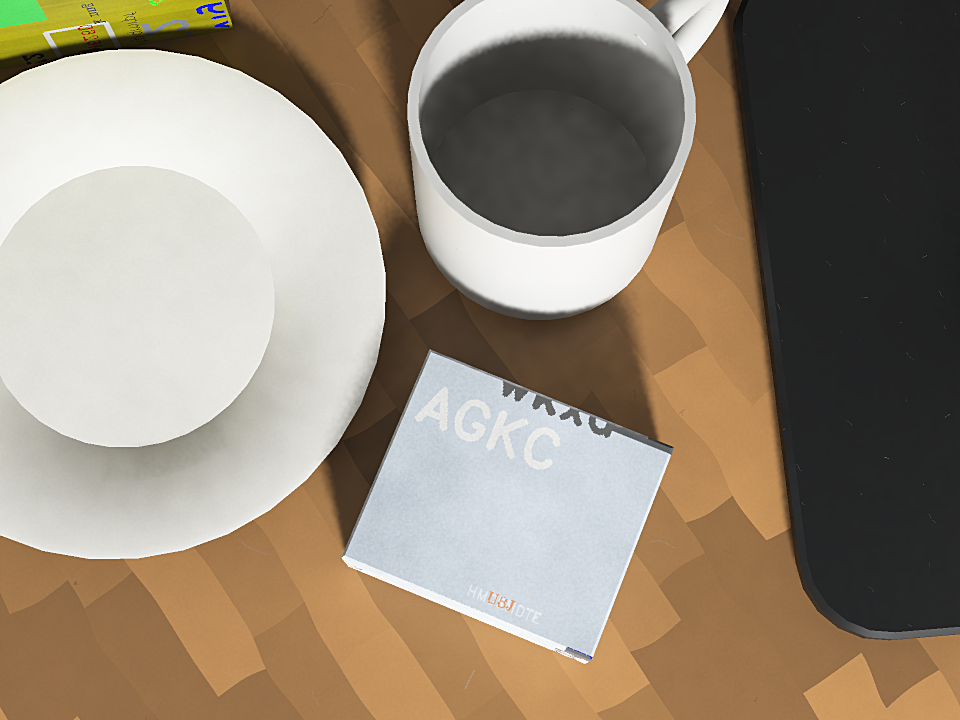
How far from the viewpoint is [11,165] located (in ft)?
1.76

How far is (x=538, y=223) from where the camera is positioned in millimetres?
541

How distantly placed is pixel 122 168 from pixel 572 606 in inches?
7.88

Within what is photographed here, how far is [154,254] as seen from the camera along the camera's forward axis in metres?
0.54

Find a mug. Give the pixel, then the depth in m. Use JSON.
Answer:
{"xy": [552, 144], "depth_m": 0.547}

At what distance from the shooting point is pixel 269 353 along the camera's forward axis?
1.743 feet

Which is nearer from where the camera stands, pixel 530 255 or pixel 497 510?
pixel 530 255

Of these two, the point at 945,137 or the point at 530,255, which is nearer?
the point at 530,255

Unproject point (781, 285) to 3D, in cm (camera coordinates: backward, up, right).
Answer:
(-53.2, 2.3, 9.4)

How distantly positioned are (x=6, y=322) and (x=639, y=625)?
0.22 meters

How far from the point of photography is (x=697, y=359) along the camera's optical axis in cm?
53.7

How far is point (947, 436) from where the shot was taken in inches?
20.55

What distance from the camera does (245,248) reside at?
53.9cm

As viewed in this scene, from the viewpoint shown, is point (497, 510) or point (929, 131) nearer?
point (497, 510)

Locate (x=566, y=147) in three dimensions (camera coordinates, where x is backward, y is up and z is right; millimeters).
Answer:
(-547, 68, 28)

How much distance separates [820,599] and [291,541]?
16.1cm

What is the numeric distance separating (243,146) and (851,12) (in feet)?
0.66

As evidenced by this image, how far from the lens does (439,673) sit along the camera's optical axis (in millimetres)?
516
